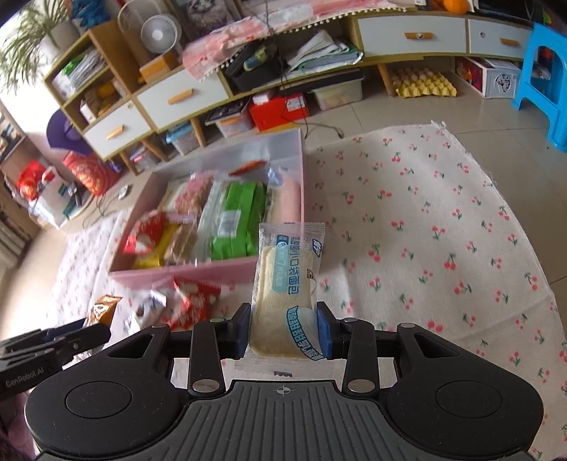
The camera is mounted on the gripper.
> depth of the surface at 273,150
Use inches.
14.1 inches
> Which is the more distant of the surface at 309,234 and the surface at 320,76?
the surface at 320,76
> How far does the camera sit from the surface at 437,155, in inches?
11.0 inches
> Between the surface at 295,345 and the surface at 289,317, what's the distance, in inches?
0.6 inches
